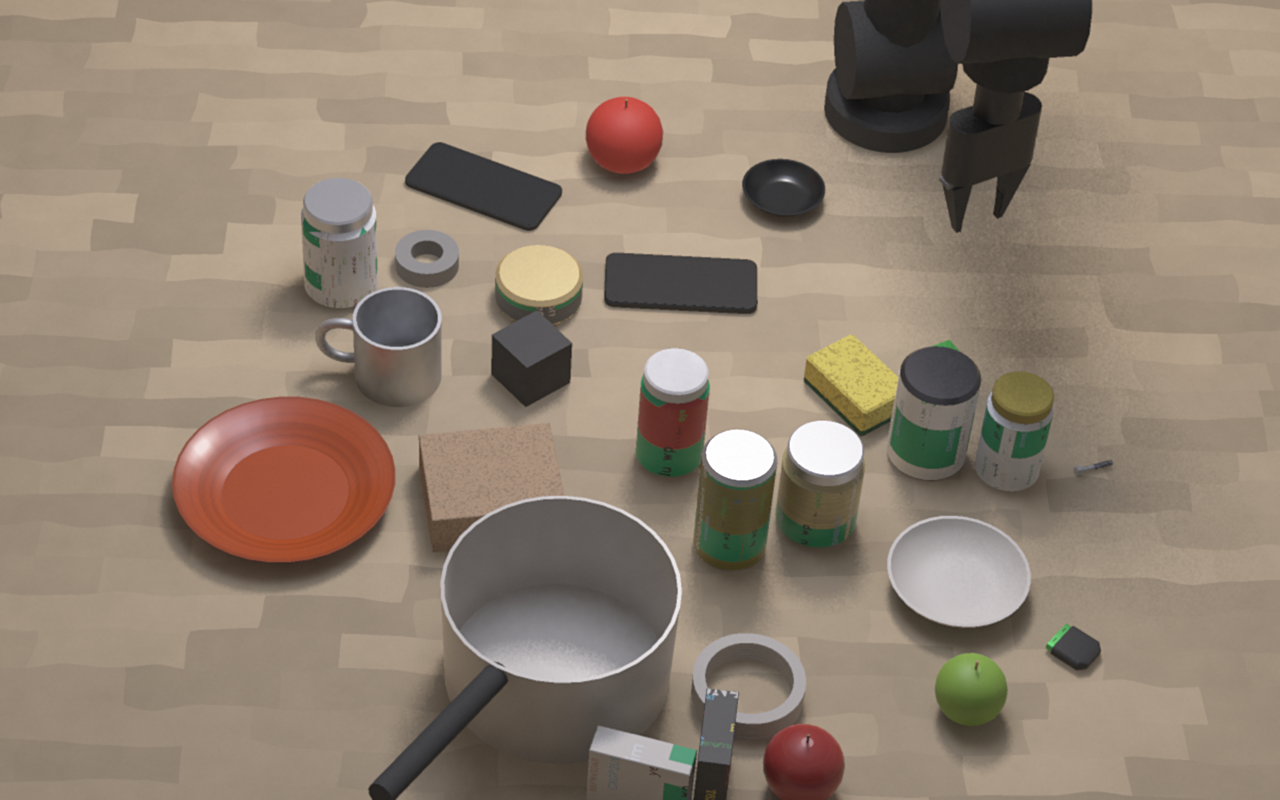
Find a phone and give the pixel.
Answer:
(484, 186)

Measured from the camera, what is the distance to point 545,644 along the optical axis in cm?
233.7

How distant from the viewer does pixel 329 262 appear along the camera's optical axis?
2.56 m

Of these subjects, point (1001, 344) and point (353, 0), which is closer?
point (1001, 344)

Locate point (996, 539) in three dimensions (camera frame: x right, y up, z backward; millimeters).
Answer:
(320, -125, -2425)

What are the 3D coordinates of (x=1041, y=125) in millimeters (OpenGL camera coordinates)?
(424, 290, -2853)

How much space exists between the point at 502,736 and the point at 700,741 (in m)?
0.18

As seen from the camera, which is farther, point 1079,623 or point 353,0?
point 353,0

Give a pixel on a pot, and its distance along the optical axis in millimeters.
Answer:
(550, 622), 2354 millimeters

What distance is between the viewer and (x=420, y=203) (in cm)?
272.0

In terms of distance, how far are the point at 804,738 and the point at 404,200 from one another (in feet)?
2.60

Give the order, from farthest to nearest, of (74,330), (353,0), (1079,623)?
(353,0), (74,330), (1079,623)

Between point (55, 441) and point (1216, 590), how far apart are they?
41.81 inches

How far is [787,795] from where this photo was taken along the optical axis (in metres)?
2.21

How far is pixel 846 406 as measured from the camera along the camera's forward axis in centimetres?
252.8

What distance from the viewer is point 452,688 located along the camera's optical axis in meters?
2.27

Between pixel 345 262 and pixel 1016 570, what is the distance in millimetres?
694

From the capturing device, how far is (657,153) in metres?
2.74

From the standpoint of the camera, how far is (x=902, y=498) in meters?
2.48
